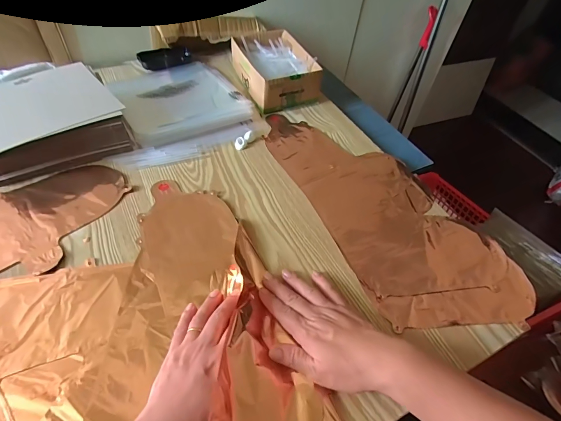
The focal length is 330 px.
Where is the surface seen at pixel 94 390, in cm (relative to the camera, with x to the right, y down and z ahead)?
(-18.6, 18.0, 32.6)

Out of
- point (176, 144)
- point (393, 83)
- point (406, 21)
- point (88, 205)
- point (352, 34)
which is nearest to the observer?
point (88, 205)

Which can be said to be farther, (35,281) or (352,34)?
(352,34)

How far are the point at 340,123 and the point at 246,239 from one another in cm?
33.4

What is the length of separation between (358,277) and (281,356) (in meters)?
0.150

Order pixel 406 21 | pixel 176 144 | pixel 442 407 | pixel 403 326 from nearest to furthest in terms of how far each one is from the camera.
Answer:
pixel 442 407, pixel 403 326, pixel 176 144, pixel 406 21

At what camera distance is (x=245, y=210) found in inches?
19.14

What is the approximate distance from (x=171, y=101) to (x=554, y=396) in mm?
917

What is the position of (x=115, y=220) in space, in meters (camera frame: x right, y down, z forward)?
(-0.233, 0.014, 0.460)

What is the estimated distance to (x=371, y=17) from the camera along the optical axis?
44.63 inches

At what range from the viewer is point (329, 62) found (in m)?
1.028

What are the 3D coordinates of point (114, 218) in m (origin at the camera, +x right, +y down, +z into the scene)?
(-0.235, 0.012, 0.462)

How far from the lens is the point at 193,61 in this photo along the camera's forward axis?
0.749 meters

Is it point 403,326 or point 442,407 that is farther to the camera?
point 403,326

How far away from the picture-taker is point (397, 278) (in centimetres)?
43.4

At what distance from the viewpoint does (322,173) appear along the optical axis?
1.780ft

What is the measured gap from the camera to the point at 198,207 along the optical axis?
18.81 inches

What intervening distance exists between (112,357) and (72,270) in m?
0.131

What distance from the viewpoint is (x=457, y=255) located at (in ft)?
1.529

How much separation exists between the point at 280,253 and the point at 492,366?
58.8 centimetres

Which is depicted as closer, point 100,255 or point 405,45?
point 100,255

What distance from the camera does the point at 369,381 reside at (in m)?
0.303

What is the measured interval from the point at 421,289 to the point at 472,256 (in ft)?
0.343
